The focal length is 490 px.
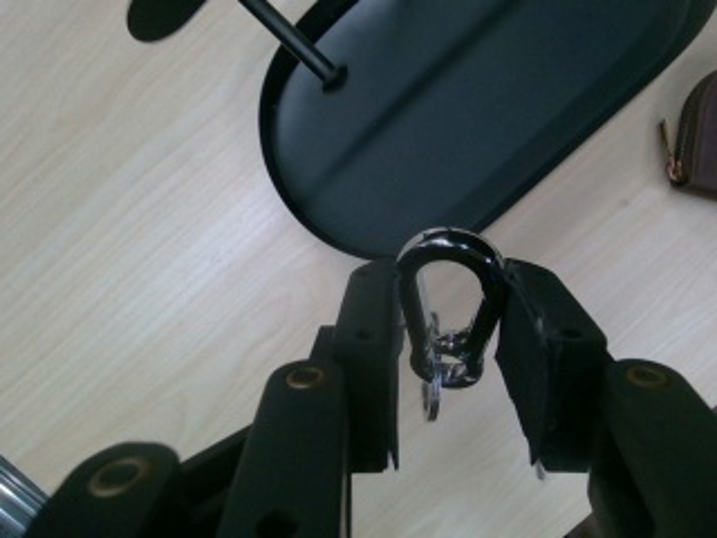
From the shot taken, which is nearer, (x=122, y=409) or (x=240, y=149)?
(x=240, y=149)

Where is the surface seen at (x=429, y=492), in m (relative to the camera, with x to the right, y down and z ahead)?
(0.048, 0.151, 0.326)

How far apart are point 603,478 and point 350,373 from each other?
0.136ft

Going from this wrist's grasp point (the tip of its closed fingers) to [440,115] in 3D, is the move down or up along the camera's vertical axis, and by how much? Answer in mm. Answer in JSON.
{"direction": "up", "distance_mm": 101}

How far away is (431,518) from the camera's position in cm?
32.8

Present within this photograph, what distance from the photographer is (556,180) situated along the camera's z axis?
11.57 inches

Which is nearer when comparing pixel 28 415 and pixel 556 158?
pixel 556 158

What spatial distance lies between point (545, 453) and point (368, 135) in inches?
9.65

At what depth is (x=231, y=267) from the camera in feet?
1.020

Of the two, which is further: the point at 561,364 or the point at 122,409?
the point at 122,409

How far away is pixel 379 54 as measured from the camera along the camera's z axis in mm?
288

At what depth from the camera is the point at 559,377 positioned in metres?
0.073

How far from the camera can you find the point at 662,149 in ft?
0.946

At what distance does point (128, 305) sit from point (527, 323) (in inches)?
11.41

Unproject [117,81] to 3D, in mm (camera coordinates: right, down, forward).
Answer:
(-140, -110, 298)

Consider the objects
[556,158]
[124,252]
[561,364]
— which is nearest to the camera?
[561,364]

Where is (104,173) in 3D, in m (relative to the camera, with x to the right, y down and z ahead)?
(-0.152, -0.057, 0.306)

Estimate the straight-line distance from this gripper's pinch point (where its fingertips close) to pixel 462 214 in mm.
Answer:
198

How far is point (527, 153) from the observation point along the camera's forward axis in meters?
0.292

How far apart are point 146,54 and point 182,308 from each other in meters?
0.152

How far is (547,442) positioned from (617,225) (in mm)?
263

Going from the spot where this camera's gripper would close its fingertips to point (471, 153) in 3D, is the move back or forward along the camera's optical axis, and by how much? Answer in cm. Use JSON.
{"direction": "forward", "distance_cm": 18.2}

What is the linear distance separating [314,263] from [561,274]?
0.516 ft

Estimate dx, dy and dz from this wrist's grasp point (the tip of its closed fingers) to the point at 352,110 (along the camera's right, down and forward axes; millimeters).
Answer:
(-23, -102, 181)

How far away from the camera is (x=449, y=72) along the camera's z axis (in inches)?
11.31

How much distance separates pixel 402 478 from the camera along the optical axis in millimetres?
325

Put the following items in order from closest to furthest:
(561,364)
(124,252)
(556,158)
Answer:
(561,364)
(556,158)
(124,252)
